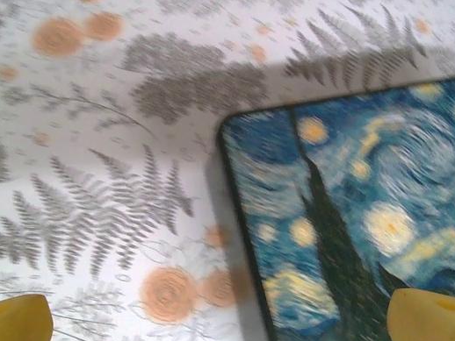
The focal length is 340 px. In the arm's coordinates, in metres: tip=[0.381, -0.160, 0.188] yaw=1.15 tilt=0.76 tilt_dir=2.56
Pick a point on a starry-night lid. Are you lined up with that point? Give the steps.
Starry-night lid: at (361, 192)
Where the gripper would land if it went straight down: (184, 293)
Gap right in the picture ≈ 0.100 m
Gap up in the picture ≈ 0.057 m
Picture right, in the arm's axes = (cos(yaw), sin(yaw)) = (cos(1.15), sin(1.15)) = (0.408, 0.913)
Picture up, in the arm's axes = (-sin(yaw), cos(yaw)) = (-0.913, 0.408)
Move = gap right * picture right + gap up * picture up = 0.100 * (0.408, 0.913) + 0.057 * (-0.913, 0.408) = (-0.011, 0.115) m
Target = tip + move = (0.381, -0.160) + (-0.011, 0.115) = (0.370, -0.045) m
Length of the move = sqrt((-0.011)^2 + 0.115^2) = 0.116 m
Lined up (within 0.02 m)? 0.116 >= 0.02, so no
